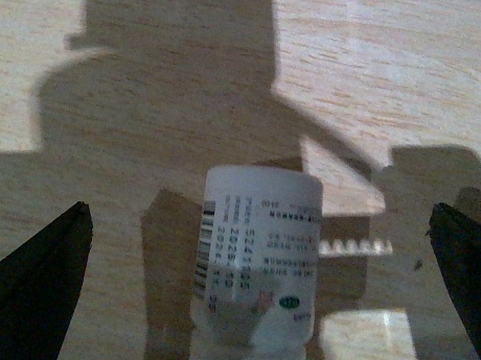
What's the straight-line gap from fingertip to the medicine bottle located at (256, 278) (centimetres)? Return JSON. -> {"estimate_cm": 1.5}
